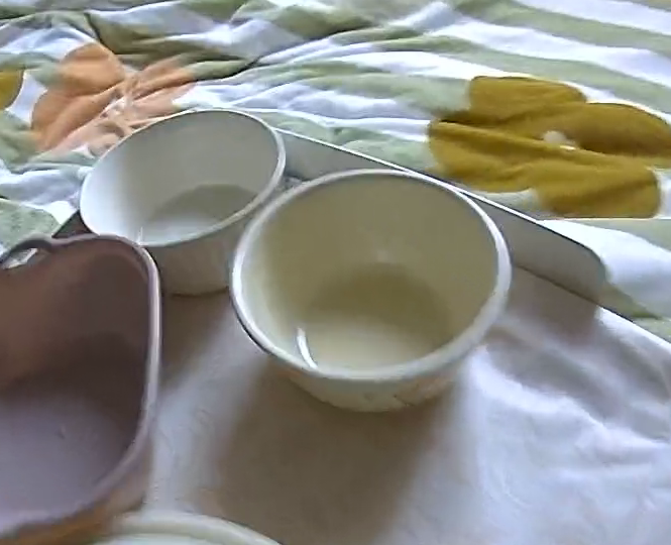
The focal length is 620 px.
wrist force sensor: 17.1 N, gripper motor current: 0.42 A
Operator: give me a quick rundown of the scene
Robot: Two round pale bowls and a mauve dish with rounded corners sit on a whitish surface with a raised edge, and part of another pale rim shows at the bottom. Behind them is fabric with green and white stripes and large orange and mustard flowers.
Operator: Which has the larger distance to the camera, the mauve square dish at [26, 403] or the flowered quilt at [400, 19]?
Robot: The flowered quilt
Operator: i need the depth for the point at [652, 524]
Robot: 22.2 cm
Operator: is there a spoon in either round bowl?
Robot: No.
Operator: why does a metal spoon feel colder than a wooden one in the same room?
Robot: Metal conducts heat away from your hand faster than wood does.
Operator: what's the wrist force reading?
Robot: 17.1 N
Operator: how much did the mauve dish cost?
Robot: Can't tell from a photo.
